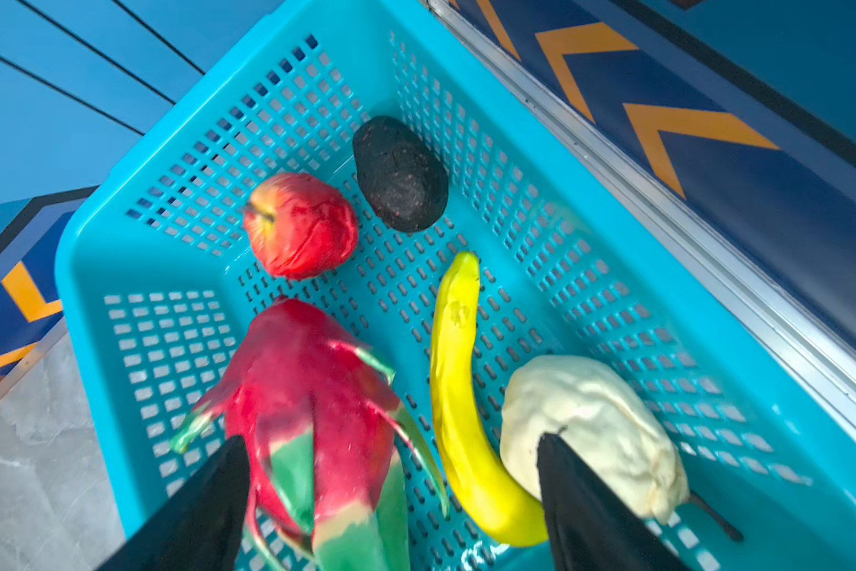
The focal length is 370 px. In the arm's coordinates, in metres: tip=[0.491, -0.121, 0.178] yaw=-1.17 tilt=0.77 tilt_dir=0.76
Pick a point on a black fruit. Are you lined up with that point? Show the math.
Black fruit: pixel (403, 180)
Where the gripper would land if lowered straight down: (462, 388)
Gap right in the image ≈ -0.027 m
Gap up in the image ≈ 0.115 m
Image right, in the arm's axes = (cos(yaw), sin(yaw)) = (cos(-1.17), sin(-1.17)) = (0.390, -0.921)
Image up, in the arm's axes = (-sin(yaw), cos(yaw)) = (0.921, 0.390)
Move = gap right × image right + gap up × image up = -0.027 × (0.390, -0.921) + 0.115 × (0.921, 0.390) = (0.095, 0.070) m
Goal = tip + move = (0.491, -0.121) + (0.095, 0.070) = (0.586, -0.051) m
Distance to move = √(0.095² + 0.070²) = 0.118 m
Lined up (within 0.02 m)? 0.118 ≥ 0.02, so no
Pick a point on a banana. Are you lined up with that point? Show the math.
Banana: pixel (498, 503)
Where the gripper would land if lowered straight down: (462, 388)
Gap right in the image ≈ 0.016 m
Gap up in the image ≈ -0.055 m
Image right, in the arm's axes = (cos(yaw), sin(yaw)) = (cos(-1.17), sin(-1.17)) = (0.390, -0.921)
Image up, in the arm's axes = (-sin(yaw), cos(yaw)) = (0.921, 0.390)
Move = gap right × image right + gap up × image up = 0.016 × (0.390, -0.921) + (-0.055) × (0.921, 0.390) = (-0.044, -0.036) m
Goal = tip + move = (0.491, -0.121) + (-0.044, -0.036) = (0.447, -0.157) m
Distance to move = √((-0.044)² + (-0.036)²) = 0.057 m
Lined up (within 0.02 m)? 0.057 ≥ 0.02, so no
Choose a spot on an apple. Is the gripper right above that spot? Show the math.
Apple: pixel (301, 219)
Where the gripper would land if lowered straight down: (462, 388)
Gap right in the image ≈ -0.088 m
Gap up in the image ≈ 0.094 m
Image right, in the arm's axes = (cos(yaw), sin(yaw)) = (cos(-1.17), sin(-1.17)) = (0.390, -0.921)
Image up, in the arm's axes = (-sin(yaw), cos(yaw)) = (0.921, 0.390)
Move = gap right × image right + gap up × image up = -0.088 × (0.390, -0.921) + 0.094 × (0.921, 0.390) = (0.052, 0.118) m
Goal = tip + move = (0.491, -0.121) + (0.052, 0.118) = (0.543, -0.003) m
Distance to move = √(0.052² + 0.118²) = 0.129 m
Lined up (within 0.02 m)? 0.129 ≥ 0.02, so no
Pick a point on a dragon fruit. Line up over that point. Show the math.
Dragon fruit: pixel (304, 395)
Where the gripper would land if lowered straight down: (462, 388)
Gap right in the image ≈ -0.068 m
Gap up in the image ≈ 0.002 m
Image right, in the arm's axes = (cos(yaw), sin(yaw)) = (cos(-1.17), sin(-1.17)) = (0.390, -0.921)
Image up, in the arm's axes = (-sin(yaw), cos(yaw)) = (0.921, 0.390)
Move = gap right × image right + gap up × image up = -0.068 × (0.390, -0.921) + 0.002 × (0.921, 0.390) = (-0.025, 0.063) m
Goal = tip + move = (0.491, -0.121) + (-0.025, 0.063) = (0.466, -0.058) m
Distance to move = √((-0.025)² + 0.063²) = 0.068 m
Lined up to begin with (within 0.02 m)? 0.068 ≥ 0.02, so no
